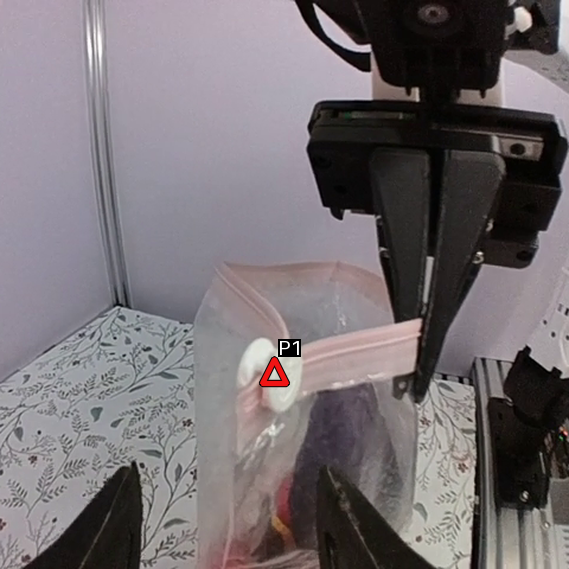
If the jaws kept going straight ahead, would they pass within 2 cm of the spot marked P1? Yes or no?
No.

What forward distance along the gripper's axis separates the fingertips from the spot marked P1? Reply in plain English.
The approach-axis offset between the TCP and the spot marked P1 is 0.9 cm.

